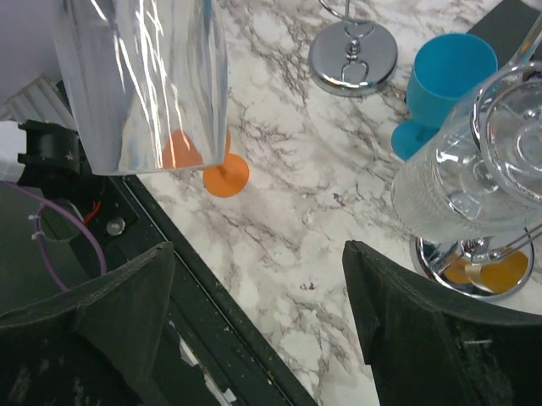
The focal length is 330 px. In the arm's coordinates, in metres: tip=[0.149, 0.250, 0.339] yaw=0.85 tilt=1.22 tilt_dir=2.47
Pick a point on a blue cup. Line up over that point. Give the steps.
Blue cup: at (452, 63)
Going straight down, the gripper lands at: (303, 300)
Offset right in the picture ~ 0.192 m
Offset up in the picture ~ 0.250 m
Picture right, in the arm's axes = (cos(yaw), sin(yaw)) = (cos(0.85), sin(0.85)) = (0.660, 0.751)
Picture up, in the arm's axes = (-sin(yaw), cos(yaw)) = (-0.751, 0.660)
Move = offset right * picture right + offset up * picture up = 0.192 * (0.660, 0.751) + 0.250 * (-0.751, 0.660) = (-0.061, 0.309) m
New position = tip + move = (0.149, 0.250) + (-0.061, 0.309) = (0.088, 0.559) m
Distance to move = sqrt((-0.061)**2 + 0.309**2) = 0.315 m
Already lined up (within 0.02 m)? 0.315 >= 0.02, so no
